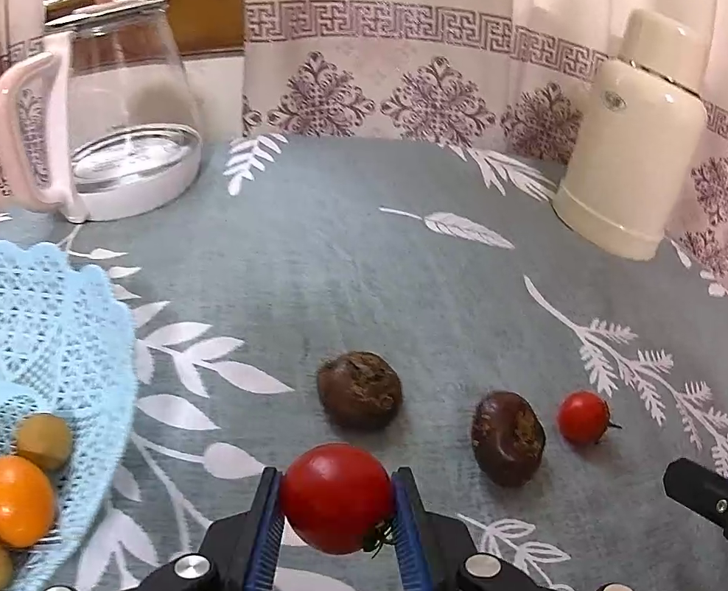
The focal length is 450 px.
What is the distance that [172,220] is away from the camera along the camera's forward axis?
348mm

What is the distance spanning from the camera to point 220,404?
8.31 inches

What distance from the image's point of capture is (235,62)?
0.517 metres

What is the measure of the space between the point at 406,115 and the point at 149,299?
17.12 inches

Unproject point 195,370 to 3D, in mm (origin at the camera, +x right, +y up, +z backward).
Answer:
(-89, -38, -226)

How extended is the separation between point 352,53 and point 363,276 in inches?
14.27

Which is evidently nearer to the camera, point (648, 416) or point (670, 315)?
point (648, 416)

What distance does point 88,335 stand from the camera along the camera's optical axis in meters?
0.196

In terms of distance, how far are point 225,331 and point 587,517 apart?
21.8 cm

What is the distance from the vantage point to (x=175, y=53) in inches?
13.31

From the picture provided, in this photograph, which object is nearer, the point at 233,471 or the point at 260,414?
the point at 233,471

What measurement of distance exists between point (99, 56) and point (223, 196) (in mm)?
173

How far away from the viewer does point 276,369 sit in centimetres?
23.4

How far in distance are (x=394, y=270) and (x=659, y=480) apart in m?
0.217

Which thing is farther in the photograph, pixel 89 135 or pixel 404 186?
pixel 404 186

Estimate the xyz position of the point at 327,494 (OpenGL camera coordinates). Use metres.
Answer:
(-0.008, -0.047, -0.101)

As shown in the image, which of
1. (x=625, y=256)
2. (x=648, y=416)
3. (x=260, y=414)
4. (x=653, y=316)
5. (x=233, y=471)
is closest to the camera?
(x=233, y=471)

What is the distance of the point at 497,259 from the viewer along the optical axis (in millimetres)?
340

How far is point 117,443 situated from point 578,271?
1.146 feet

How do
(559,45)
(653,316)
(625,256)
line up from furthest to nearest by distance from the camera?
1. (559,45)
2. (625,256)
3. (653,316)

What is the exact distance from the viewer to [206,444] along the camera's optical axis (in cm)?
19.2

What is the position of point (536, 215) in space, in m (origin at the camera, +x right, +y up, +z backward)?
(0.172, 0.085, -0.430)

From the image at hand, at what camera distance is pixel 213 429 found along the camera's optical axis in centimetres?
19.9
